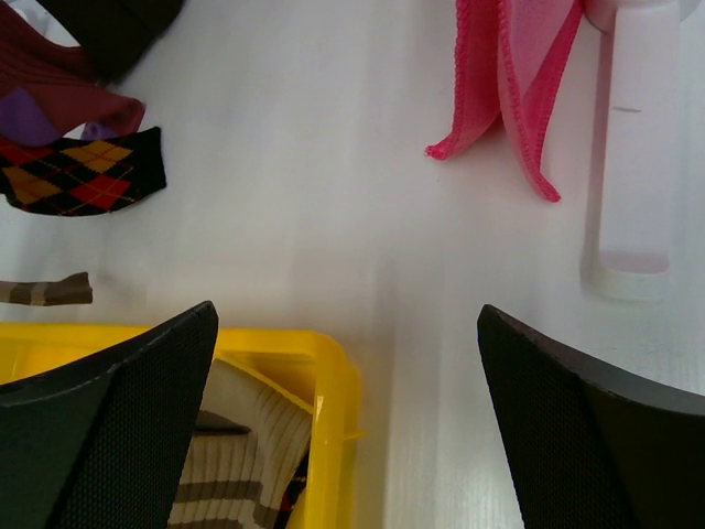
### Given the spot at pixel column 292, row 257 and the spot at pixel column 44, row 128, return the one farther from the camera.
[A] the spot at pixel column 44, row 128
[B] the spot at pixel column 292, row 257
A

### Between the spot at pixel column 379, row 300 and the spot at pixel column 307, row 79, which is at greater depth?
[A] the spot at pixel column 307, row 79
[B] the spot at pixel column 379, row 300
A

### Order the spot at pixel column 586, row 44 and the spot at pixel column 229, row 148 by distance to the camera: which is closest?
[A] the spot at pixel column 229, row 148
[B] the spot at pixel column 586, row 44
B

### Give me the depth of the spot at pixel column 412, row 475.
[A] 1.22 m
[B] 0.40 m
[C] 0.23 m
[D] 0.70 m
C

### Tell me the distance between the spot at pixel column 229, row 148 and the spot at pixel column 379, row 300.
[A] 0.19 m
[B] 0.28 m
A

